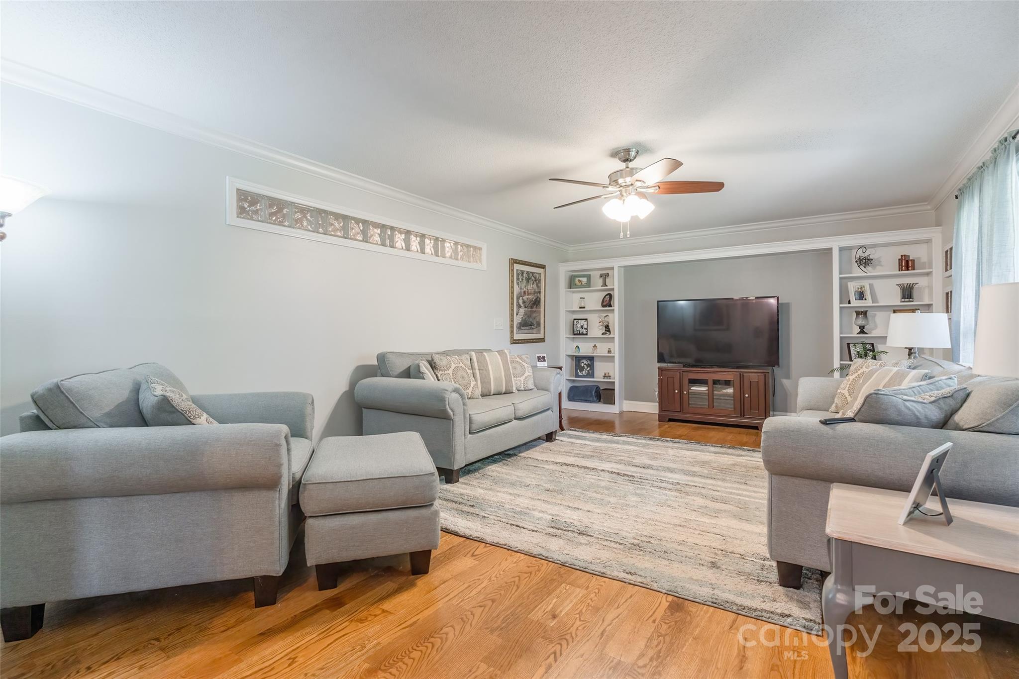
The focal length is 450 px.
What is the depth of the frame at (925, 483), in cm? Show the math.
Edges: (948, 442), (948, 525)
Physical span ≈ 23.7 cm
Span in the image = 525 - 442 = 83 px
Depth = focal length × physical span / span in the image = 450 × 23.7 / 83 = 128.5 cm
